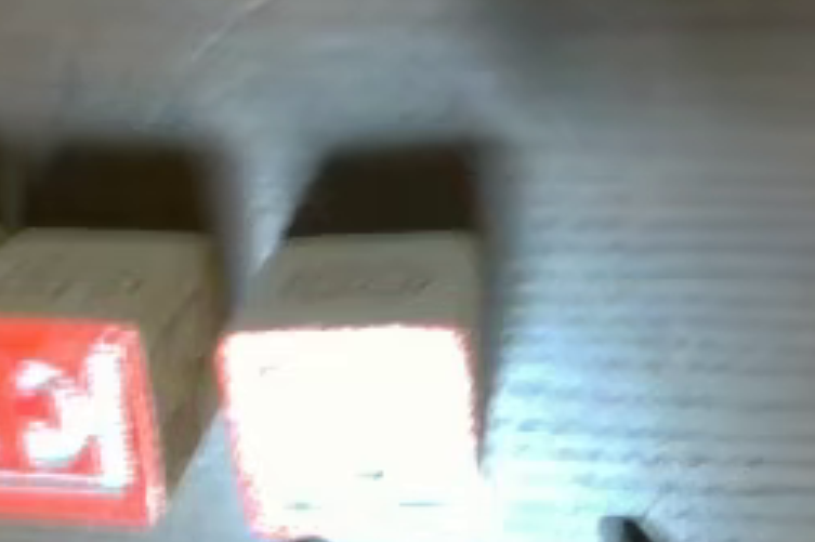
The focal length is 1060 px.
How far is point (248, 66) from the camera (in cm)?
14.6
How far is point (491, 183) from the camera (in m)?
0.149
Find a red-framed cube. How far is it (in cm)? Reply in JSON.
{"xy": [345, 348], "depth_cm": 12.7}
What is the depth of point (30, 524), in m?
0.179
